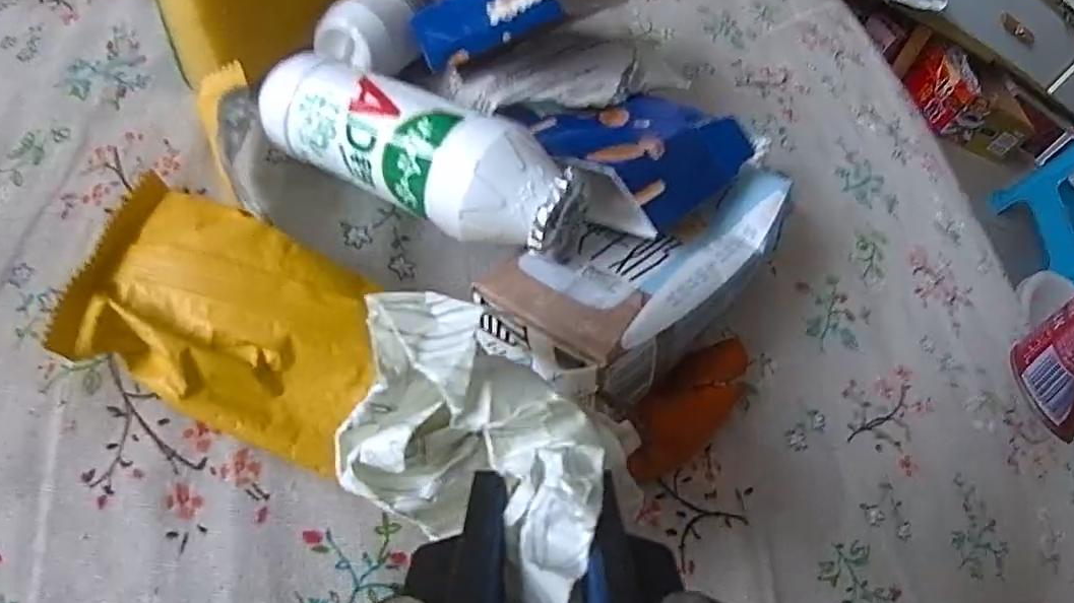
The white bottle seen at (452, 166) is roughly 3.3 cm across.
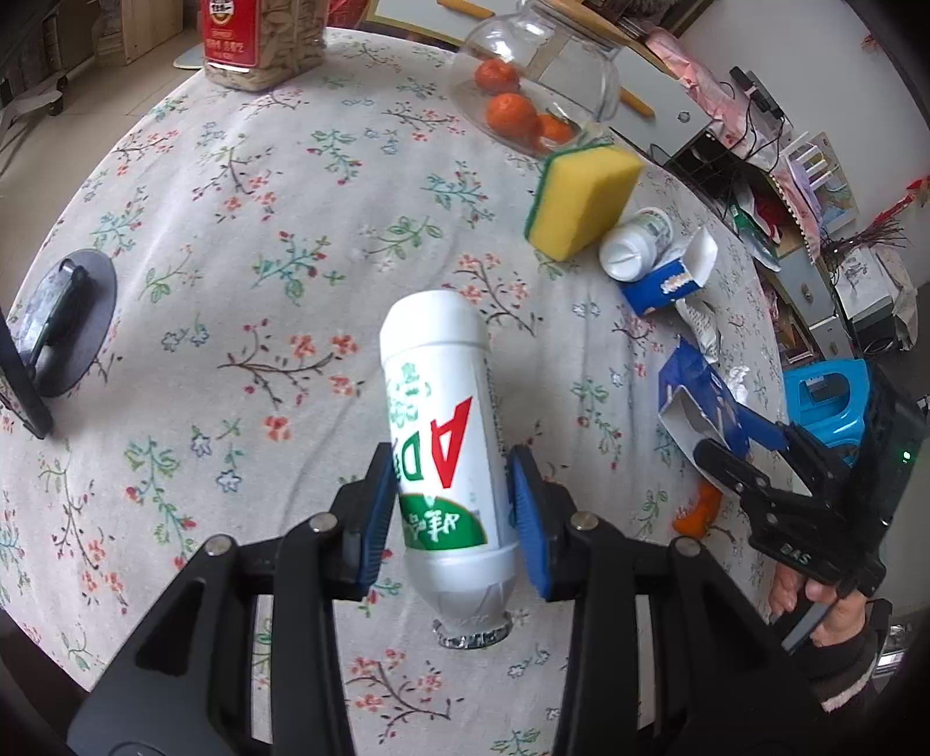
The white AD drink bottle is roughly 3.2 cm across.
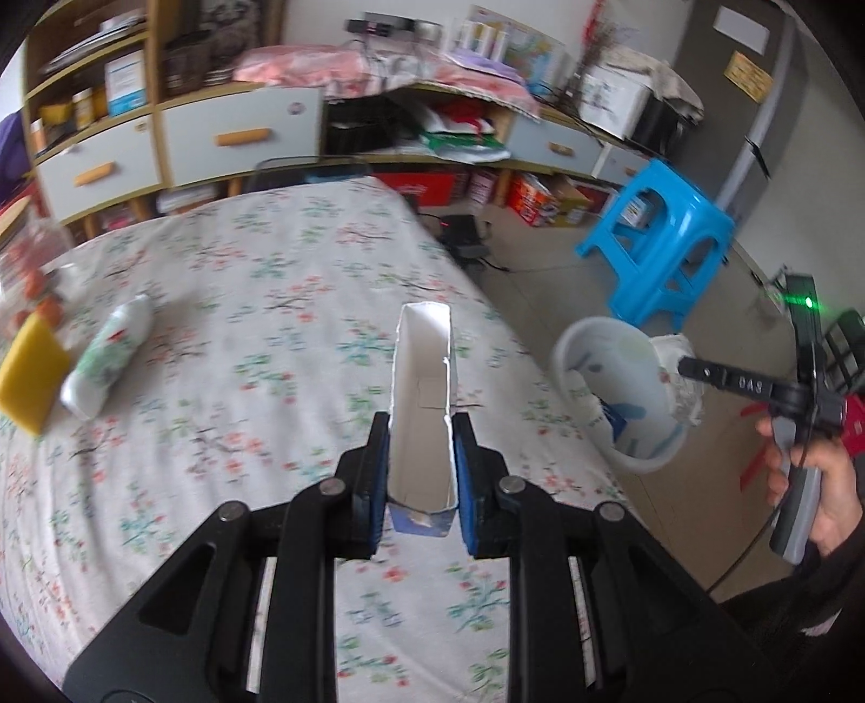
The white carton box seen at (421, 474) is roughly 2.1 cm across.
